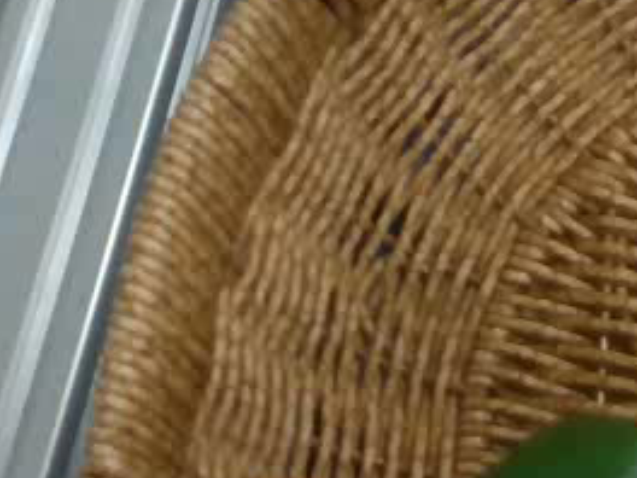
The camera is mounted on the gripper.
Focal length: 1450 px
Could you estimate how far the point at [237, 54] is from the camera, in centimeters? 25.8
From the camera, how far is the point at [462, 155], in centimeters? 29.5
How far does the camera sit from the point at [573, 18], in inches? 11.6
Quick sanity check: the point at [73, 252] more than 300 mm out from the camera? Yes.
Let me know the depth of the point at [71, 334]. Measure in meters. 0.416
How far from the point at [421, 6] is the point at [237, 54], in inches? 1.7
